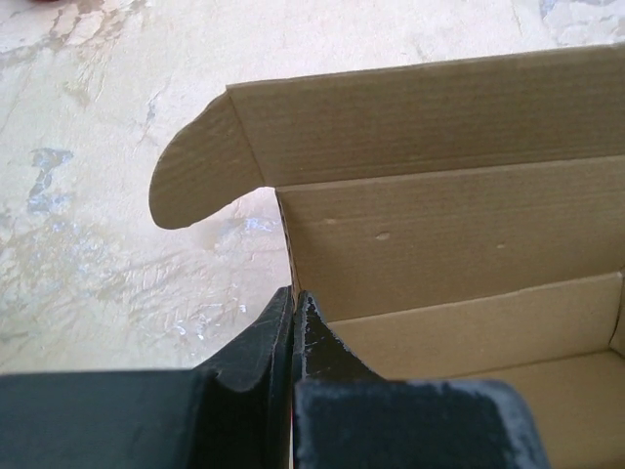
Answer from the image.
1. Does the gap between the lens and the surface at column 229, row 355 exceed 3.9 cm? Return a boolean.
true
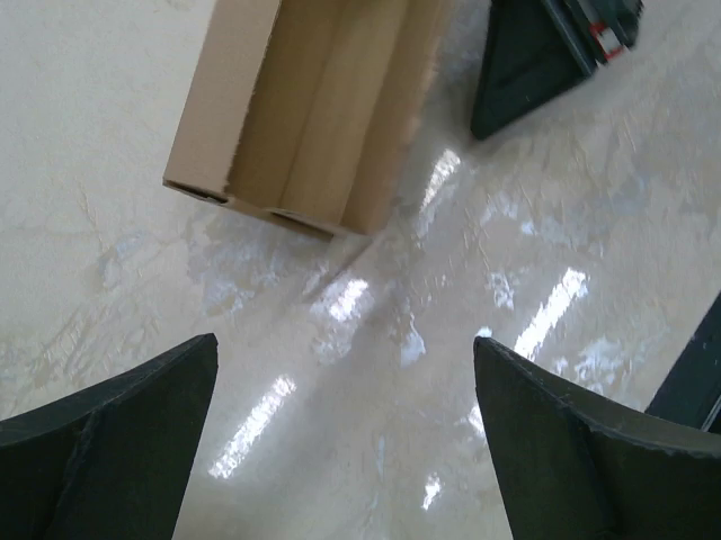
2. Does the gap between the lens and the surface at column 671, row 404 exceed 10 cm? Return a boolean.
true
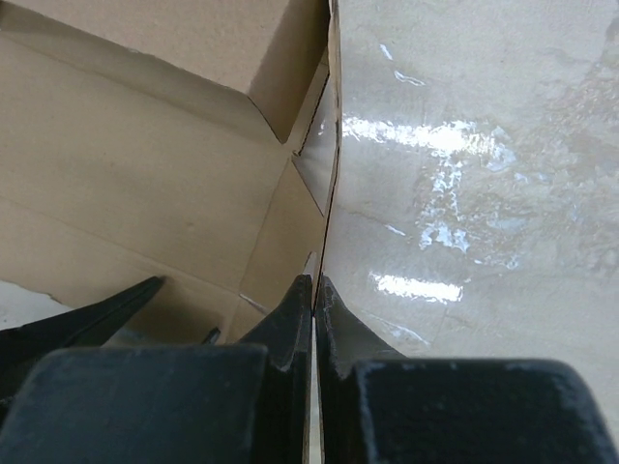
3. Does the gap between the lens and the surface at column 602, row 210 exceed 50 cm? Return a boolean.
false
